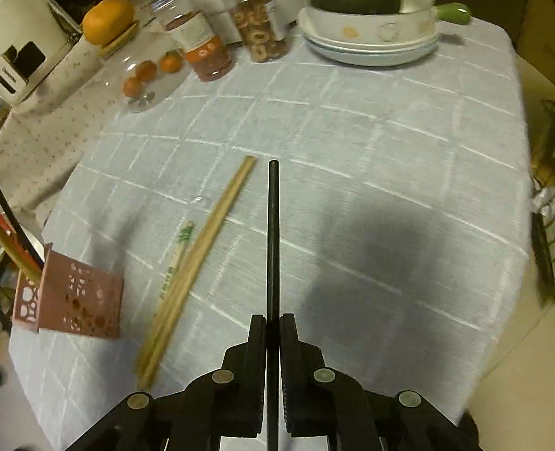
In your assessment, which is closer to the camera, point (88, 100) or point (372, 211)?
point (372, 211)

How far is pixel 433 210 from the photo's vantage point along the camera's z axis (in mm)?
188

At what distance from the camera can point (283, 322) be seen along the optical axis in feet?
0.358

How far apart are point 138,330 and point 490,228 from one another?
321 millimetres

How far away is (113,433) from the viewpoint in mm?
47

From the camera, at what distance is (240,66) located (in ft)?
1.097

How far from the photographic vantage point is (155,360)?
20.4cm

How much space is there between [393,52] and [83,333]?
0.405 meters

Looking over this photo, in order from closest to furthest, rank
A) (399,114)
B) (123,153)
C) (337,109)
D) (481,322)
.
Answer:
1. (481,322)
2. (399,114)
3. (337,109)
4. (123,153)

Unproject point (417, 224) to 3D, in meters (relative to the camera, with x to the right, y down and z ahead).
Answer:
(0.105, -0.003, 0.188)

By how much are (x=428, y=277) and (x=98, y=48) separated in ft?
1.633

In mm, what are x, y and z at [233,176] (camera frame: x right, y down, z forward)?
(-41, -46, 253)

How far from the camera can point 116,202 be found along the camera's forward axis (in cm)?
30.5

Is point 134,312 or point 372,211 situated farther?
point 134,312

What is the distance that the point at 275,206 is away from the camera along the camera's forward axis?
141mm

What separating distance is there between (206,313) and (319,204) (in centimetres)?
12.7

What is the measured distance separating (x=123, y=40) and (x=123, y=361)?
0.407m

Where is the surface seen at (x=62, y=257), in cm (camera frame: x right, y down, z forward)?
(-18.6, 2.3, 18.4)

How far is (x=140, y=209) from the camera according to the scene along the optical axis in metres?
0.284

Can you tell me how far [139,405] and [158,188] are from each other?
0.863ft

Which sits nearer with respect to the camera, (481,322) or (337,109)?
(481,322)

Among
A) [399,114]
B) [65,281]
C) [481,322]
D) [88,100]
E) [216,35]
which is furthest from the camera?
[88,100]

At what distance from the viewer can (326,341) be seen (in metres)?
0.177
